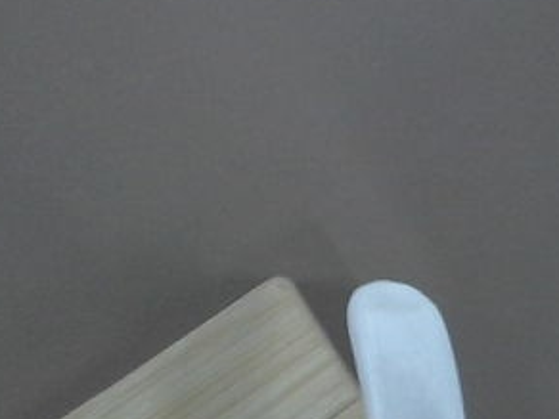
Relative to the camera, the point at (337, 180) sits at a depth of 8.8 inches.
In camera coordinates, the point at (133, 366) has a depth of 8.7 inches.
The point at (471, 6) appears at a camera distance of 9.0 inches.
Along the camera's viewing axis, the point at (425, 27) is 9.0 inches out.
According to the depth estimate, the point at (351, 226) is 8.7 inches from the camera.
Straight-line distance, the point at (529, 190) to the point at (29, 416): 5.2 inches.
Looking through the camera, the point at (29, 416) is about 8.7 inches away.
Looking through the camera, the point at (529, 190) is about 8.6 inches away.
